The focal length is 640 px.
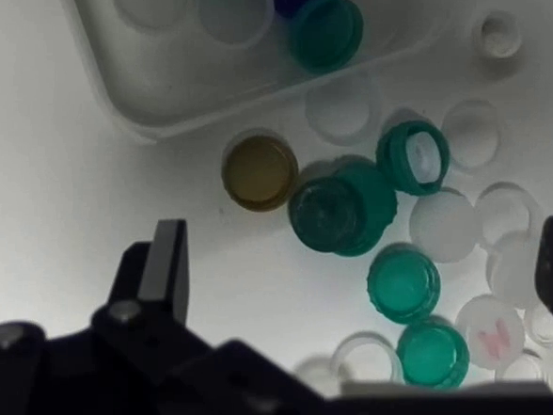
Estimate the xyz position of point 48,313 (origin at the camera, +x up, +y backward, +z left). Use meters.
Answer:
(-0.053, -0.321, 0.115)

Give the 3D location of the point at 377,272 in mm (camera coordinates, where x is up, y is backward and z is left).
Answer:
(-35, -361, -55)

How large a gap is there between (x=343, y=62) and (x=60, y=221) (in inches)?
6.64

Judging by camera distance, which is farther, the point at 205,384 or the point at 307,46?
the point at 307,46

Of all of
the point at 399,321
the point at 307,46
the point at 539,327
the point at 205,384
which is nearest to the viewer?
the point at 205,384

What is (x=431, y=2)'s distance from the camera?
366 mm

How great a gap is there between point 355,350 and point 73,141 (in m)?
0.189

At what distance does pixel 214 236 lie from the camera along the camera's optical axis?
13.41 inches

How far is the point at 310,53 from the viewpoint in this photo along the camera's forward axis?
338 millimetres

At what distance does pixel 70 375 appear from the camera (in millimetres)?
108

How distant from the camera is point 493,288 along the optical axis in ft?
1.258

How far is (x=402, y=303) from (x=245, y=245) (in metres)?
0.093

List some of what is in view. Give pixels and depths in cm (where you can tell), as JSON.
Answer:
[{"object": "transparent bowl", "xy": [173, 84]}, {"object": "loose green caps", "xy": [403, 284], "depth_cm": 36.2}, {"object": "tilted green cap", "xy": [422, 155], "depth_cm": 34.9}, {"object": "brown cap", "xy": [260, 172], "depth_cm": 34.1}]

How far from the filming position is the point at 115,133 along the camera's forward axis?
12.73 inches

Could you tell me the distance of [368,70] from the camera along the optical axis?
1.174ft

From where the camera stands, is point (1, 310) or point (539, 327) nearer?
point (1, 310)

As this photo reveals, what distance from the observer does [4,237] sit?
12.30 inches

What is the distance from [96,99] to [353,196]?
0.139m
